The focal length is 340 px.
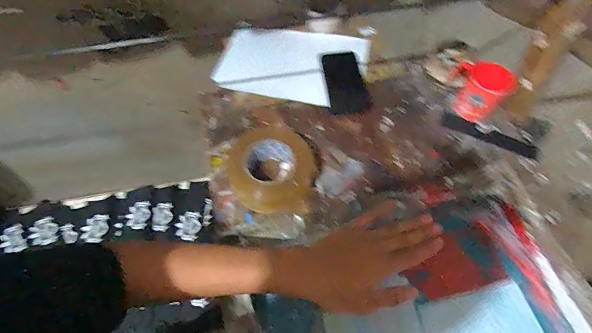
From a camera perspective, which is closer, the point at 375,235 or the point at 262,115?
the point at 375,235

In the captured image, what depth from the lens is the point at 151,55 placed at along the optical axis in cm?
85.2

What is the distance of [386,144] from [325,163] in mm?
120

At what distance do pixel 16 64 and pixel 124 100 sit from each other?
24.7cm

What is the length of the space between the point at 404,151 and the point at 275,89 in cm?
27.0

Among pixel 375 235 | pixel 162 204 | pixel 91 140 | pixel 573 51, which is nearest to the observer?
pixel 375 235

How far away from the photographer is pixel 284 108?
2.125 feet

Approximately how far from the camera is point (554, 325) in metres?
0.445

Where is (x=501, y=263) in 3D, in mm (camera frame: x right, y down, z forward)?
(309, 147, 505)

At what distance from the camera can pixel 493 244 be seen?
0.513 meters

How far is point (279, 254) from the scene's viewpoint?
38.0 cm

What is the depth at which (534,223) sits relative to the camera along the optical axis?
482mm

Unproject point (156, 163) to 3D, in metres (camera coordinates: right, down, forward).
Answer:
(-0.506, -0.009, 1.216)

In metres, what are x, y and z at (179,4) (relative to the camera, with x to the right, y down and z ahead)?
(-0.267, -0.371, 0.770)

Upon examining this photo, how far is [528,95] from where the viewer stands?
60.1 cm

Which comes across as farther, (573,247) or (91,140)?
(91,140)

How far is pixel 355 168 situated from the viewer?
1.893 ft

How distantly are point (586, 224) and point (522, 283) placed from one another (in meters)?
0.179

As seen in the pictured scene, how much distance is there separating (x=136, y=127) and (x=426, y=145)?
86.8cm

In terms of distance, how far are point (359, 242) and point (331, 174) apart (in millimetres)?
194

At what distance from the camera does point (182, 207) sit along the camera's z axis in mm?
1265

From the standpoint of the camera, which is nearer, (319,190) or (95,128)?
(319,190)

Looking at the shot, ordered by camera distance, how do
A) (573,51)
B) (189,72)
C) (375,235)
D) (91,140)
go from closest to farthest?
(375,235) → (573,51) → (189,72) → (91,140)
